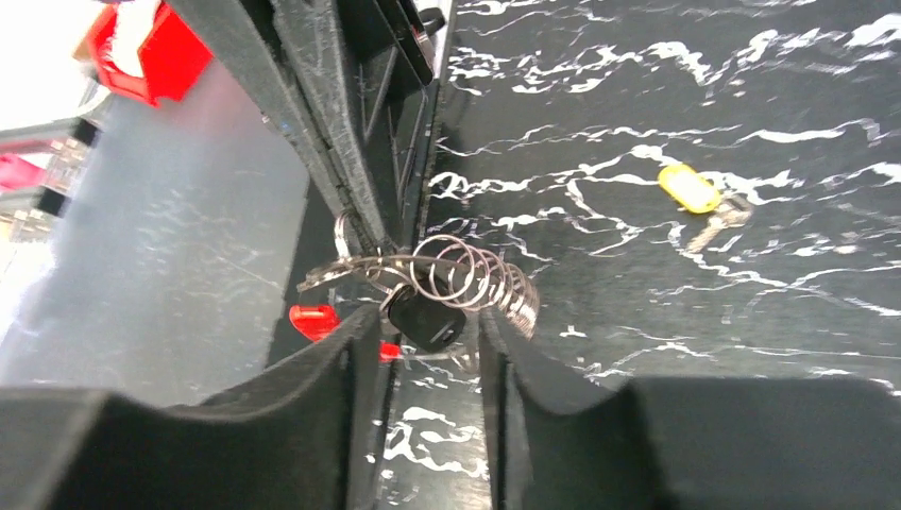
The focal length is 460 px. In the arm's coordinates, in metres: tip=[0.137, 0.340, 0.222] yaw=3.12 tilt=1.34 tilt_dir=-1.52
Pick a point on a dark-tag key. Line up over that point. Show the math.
Dark-tag key: pixel (429, 323)
Spot straight below the gripper: (446, 332)
Gap right in the image ≈ -0.005 m
Gap up in the image ≈ 0.004 m
Image right, in the arm's axes = (cos(yaw), sin(yaw)) = (cos(3.12), sin(3.12)) = (-1.000, 0.022)
Image up, in the arm's axes = (-sin(yaw), cos(yaw)) = (-0.022, -1.000)
Move = gap right × image right + gap up × image up = -0.005 × (-1.000, 0.022) + 0.004 × (-0.022, -1.000) = (0.005, -0.004) m
New position = tip + move = (0.137, 0.340) + (0.005, -0.004) = (0.142, 0.336) m
Distance to move = √(0.005² + (-0.004)²) = 0.006 m
Lined up before moving (within 0.02 m)? 0.006 < 0.02, so yes
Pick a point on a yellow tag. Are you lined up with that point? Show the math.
Yellow tag: pixel (683, 183)
Spot straight below the gripper: (446, 332)
Gap right in the image ≈ 0.137 m
Gap up in the image ≈ 0.150 m
Image right, in the arm's axes = (cos(yaw), sin(yaw)) = (cos(3.12), sin(3.12)) = (-1.000, 0.022)
Image up, in the arm's axes = (-sin(yaw), cos(yaw)) = (-0.022, -1.000)
Move = gap right × image right + gap up × image up = 0.137 × (-1.000, 0.022) + 0.150 × (-0.022, -1.000) = (-0.140, -0.147) m
New position = tip + move = (0.137, 0.340) + (-0.140, -0.147) = (-0.003, 0.193) m
Distance to move = √((-0.140)² + (-0.147)²) = 0.203 m
Lined up (within 0.02 m)? 0.203 ≥ 0.02, so no
